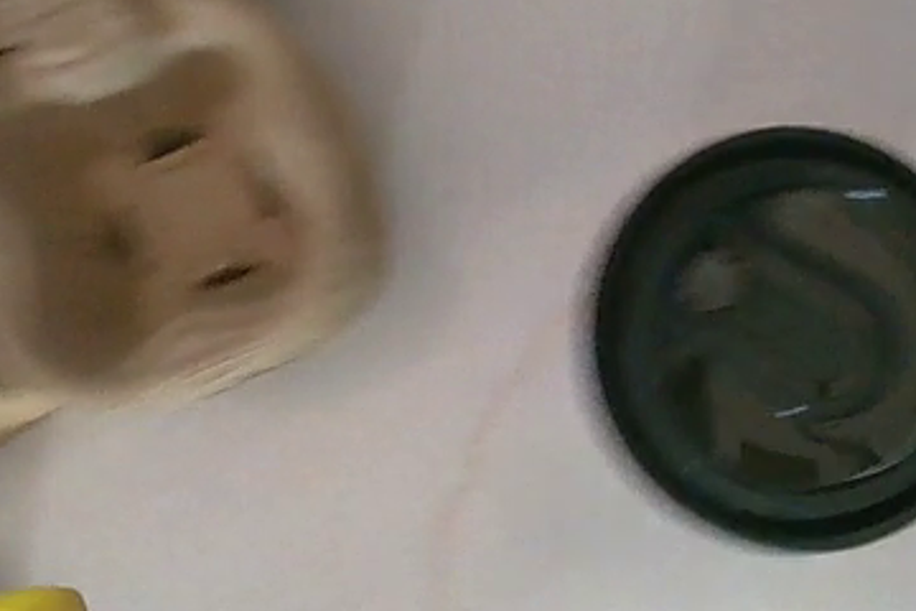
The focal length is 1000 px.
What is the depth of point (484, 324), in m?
0.329
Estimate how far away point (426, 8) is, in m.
0.343
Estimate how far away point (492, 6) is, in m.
0.340
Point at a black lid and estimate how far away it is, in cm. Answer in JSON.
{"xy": [797, 337], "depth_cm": 19.8}
